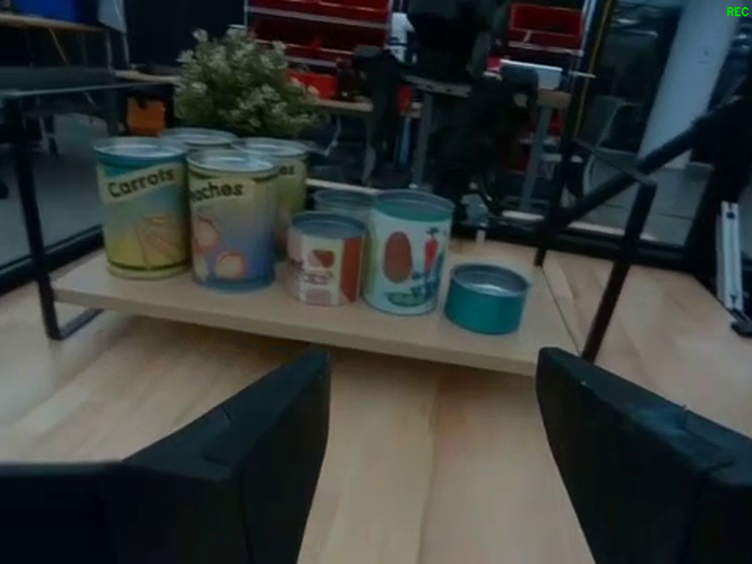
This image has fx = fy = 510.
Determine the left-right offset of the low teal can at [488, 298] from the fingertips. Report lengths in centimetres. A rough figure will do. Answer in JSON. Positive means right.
{"right_cm": 6}
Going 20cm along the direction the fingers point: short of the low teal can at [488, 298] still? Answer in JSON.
{"value": true}
